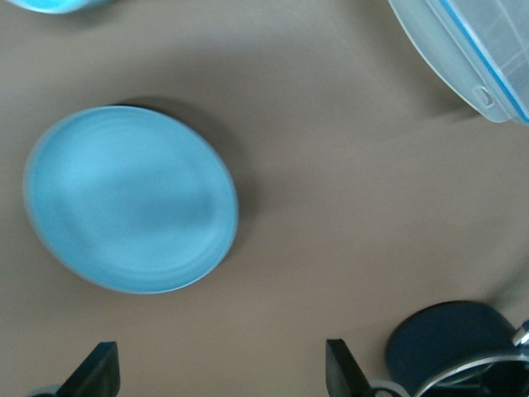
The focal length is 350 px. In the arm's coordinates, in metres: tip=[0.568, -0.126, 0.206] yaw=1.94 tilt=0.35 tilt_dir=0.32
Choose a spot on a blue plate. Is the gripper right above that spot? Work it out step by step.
Blue plate: pixel (130, 196)
Spot straight below the gripper: (237, 180)
Gap right in the picture ≈ -0.109 m
Gap up in the picture ≈ -0.017 m
Picture right, in the arm's axes = (cos(yaw), sin(yaw)) = (cos(1.94), sin(1.94)) = (-0.361, 0.933)
Picture up, in the arm's axes = (-sin(yaw), cos(yaw)) = (-0.933, -0.361)
Move = gap right × picture right + gap up × picture up = -0.109 × (-0.361, 0.933) + (-0.017) × (-0.933, -0.361) = (0.055, -0.096) m
Goal = tip + move = (0.568, -0.126) + (0.055, -0.096) = (0.623, -0.222) m
Length of the move = √(0.055² + (-0.096)²) = 0.111 m
Lined up (within 0.02 m)? 0.111 ≥ 0.02, so no
